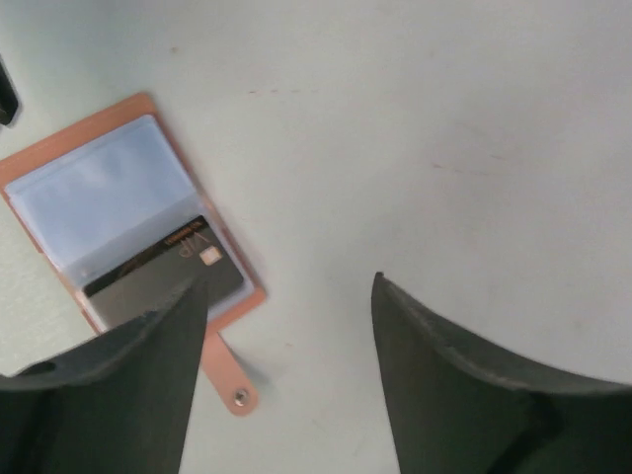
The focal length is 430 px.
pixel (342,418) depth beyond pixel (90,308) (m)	0.065
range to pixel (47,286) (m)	0.251
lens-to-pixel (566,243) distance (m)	0.392
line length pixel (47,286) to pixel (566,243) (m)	0.414
